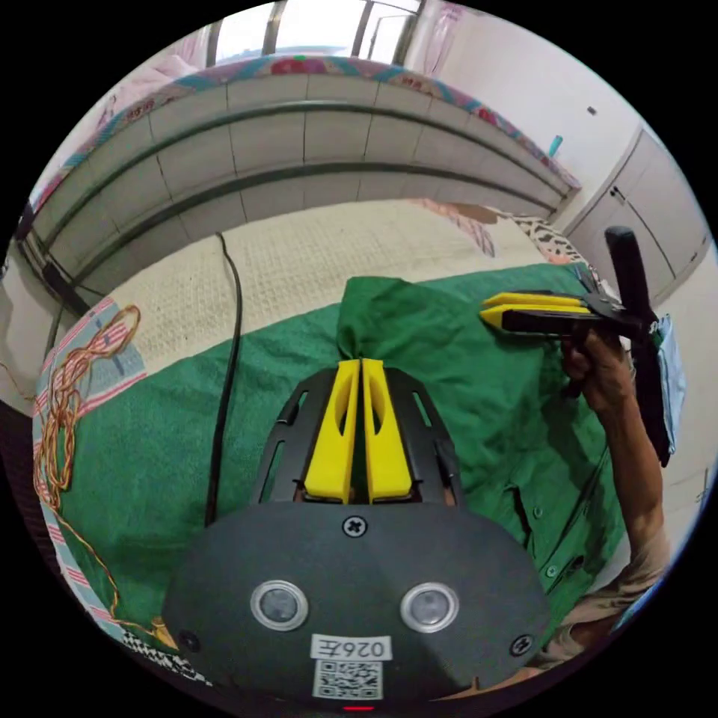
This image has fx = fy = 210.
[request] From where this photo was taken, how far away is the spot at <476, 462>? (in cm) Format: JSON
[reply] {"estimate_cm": 17.1}
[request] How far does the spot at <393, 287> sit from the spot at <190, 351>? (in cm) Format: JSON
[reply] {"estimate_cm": 24.9}
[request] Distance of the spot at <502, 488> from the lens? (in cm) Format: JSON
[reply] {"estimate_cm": 16.6}
